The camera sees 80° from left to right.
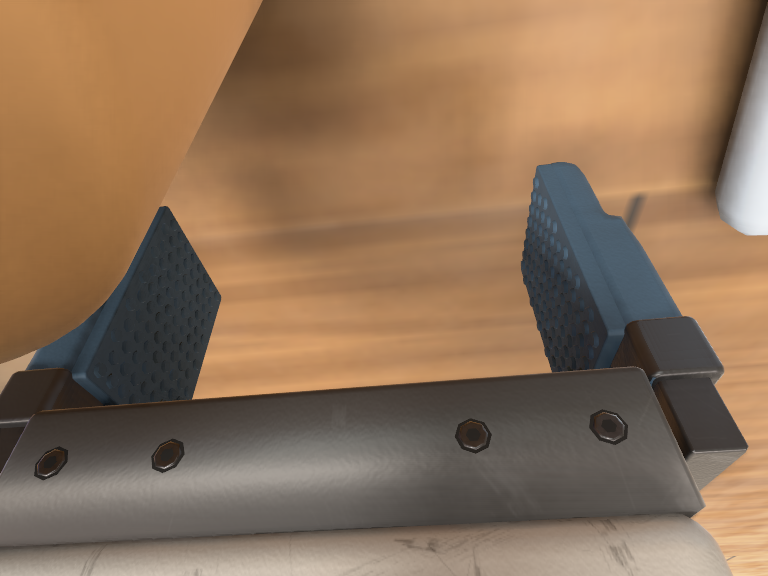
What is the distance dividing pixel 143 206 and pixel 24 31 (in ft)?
0.063

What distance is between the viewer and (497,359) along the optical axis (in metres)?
0.248

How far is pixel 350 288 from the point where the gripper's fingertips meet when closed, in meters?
0.074

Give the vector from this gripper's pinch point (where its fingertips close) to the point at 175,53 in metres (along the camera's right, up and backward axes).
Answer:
(-0.014, 0.011, 0.083)

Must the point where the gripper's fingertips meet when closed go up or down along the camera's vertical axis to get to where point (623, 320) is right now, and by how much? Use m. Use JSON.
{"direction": "down", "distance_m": 0.020}

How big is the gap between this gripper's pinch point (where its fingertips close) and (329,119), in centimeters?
4.2

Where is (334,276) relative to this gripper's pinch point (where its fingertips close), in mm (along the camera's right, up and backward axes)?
(-14, -9, -67)

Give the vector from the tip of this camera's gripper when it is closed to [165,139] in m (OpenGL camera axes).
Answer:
(-0.016, 0.002, 0.082)

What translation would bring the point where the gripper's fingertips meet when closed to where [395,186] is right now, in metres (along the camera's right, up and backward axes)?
(0.012, 0.022, -0.032)

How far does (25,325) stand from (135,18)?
0.103 feet

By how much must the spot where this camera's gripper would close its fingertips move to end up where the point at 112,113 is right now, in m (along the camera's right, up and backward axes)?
(-0.015, 0.000, 0.094)

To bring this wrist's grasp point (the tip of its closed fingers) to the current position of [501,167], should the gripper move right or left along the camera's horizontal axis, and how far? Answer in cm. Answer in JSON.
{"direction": "right", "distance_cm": 4.8}

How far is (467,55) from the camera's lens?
13.0 cm

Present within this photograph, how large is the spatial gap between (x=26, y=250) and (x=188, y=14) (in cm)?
3.1

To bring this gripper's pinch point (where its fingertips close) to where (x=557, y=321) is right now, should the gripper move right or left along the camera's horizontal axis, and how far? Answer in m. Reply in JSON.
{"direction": "right", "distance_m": 0.048}

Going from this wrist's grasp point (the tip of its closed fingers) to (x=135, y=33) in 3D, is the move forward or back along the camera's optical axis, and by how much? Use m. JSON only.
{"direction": "back", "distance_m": 0.092}

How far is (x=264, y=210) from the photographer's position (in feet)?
0.557

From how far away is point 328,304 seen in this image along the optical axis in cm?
21.1

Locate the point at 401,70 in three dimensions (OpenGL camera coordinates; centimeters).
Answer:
(0.5, 6.3, -13.3)

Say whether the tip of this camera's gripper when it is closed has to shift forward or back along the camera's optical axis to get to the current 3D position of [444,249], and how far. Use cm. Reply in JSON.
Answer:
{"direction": "forward", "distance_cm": 5.6}
